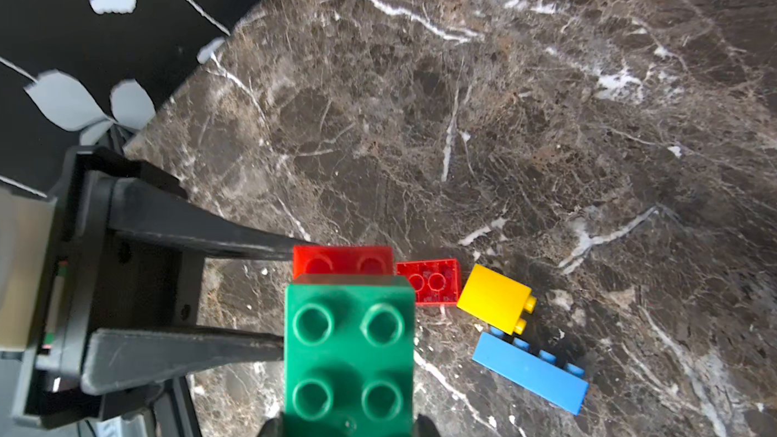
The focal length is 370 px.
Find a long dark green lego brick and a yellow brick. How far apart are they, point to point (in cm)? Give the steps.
Long dark green lego brick: at (348, 315), depth ≈ 9.1 cm
Yellow brick: at (496, 299), depth ≈ 25.2 cm
Gap in the image plane ≈ 10.6 cm
Depth gap = 25.2 − 9.1 = 16.1 cm
Total distance = √(gap in the image plane² + depth gap²) = √(10.6² + 16.1²) = 19.3 cm
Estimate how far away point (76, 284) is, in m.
0.14
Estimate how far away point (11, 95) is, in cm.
50.1
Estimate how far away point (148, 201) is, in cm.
14.4
